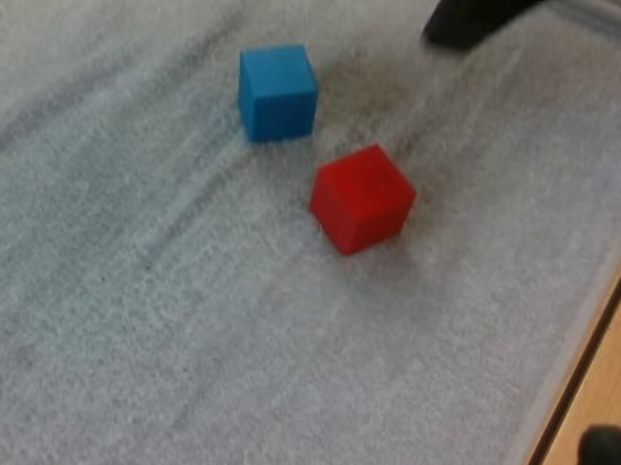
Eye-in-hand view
Prompt: Tell me how wide the blue cube near (277, 87) is. Don't use digits.
Response: two inches

Prompt: Tell me how wide the red cube near (361, 200) is. Don't use digits.
Response: two inches

Prompt: Could you estimate how far the blue cube near (277, 87) is from the camera? Don't use digits.
Response: eighteen inches

Prompt: How far into the scene is the red cube near (361, 200), counting from the camera? Don't use digits.
Response: sixteen inches

Prompt: Checking: how far is the blue cube near (277, 87) from the red cube near (361, 200)? Don't use digits.
Response: four inches

